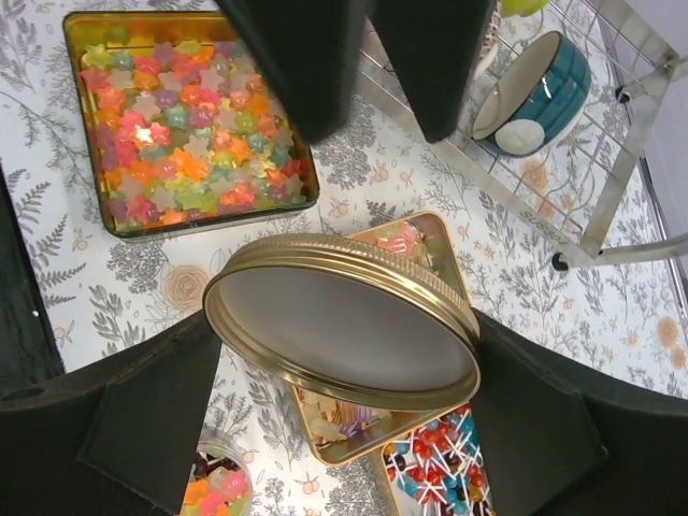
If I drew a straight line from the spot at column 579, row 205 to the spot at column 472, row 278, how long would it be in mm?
183
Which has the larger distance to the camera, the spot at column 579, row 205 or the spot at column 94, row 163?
spot at column 579, row 205
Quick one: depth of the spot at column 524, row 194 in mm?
496
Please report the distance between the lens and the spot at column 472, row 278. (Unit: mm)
468
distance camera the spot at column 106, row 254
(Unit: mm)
352
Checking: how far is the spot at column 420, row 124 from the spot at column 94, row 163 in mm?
253
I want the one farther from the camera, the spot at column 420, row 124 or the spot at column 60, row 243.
spot at column 60, row 243
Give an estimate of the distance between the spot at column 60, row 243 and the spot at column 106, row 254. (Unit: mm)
35
